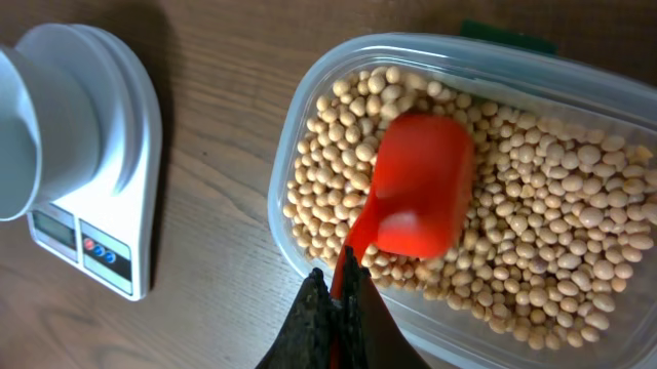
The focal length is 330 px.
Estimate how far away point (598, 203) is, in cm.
13.0
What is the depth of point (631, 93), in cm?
10.2
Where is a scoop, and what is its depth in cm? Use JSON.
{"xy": [409, 221], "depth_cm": 12.4}
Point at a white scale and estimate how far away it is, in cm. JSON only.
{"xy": [92, 227], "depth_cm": 29.1}
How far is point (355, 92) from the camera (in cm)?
14.5
